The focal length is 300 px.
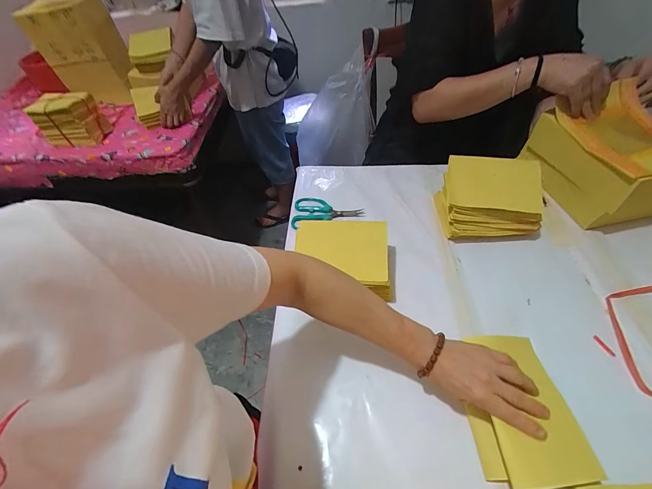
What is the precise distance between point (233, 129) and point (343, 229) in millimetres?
1081

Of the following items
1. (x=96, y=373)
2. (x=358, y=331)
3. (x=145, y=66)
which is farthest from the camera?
(x=145, y=66)

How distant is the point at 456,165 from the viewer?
60.0cm

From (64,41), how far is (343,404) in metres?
1.473

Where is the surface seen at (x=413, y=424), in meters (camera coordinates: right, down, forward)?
(0.121, 0.249, 0.418)

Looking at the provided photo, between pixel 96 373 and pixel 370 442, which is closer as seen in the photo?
pixel 96 373

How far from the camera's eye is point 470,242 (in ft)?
1.955

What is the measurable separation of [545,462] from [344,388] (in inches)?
9.37

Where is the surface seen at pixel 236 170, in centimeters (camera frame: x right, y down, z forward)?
(-54.2, -44.9, 181.9)

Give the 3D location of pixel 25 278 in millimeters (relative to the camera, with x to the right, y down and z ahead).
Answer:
(-139, 16, 139)

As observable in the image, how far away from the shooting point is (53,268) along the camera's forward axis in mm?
147

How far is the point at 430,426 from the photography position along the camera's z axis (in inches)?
16.33

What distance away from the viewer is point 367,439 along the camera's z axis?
41.1cm

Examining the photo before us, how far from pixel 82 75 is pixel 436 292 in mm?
1463

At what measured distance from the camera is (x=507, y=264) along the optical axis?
55.1 cm

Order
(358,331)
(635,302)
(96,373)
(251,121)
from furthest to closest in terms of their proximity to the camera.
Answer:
(251,121)
(635,302)
(358,331)
(96,373)

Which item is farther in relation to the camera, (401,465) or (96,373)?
(401,465)

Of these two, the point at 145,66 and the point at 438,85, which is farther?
the point at 145,66

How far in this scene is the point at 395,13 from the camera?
71.58 inches

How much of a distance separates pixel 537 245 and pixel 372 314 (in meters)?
0.418

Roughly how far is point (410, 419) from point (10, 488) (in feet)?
1.355

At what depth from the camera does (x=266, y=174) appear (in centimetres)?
158.1

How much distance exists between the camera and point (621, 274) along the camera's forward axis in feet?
1.737
